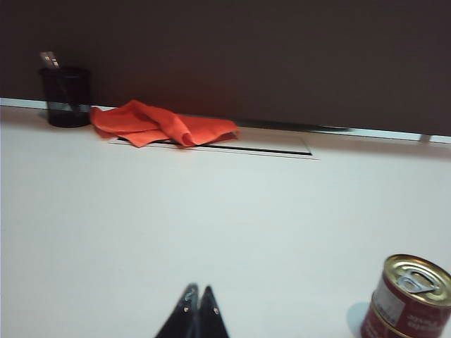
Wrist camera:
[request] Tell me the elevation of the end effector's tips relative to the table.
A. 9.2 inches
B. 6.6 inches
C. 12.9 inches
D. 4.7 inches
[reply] B
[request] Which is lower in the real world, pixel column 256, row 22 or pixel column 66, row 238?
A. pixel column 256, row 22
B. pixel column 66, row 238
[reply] B
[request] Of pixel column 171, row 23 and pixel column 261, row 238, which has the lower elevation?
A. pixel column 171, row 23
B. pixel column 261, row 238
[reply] B
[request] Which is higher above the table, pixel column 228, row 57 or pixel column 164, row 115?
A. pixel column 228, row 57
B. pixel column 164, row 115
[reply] A
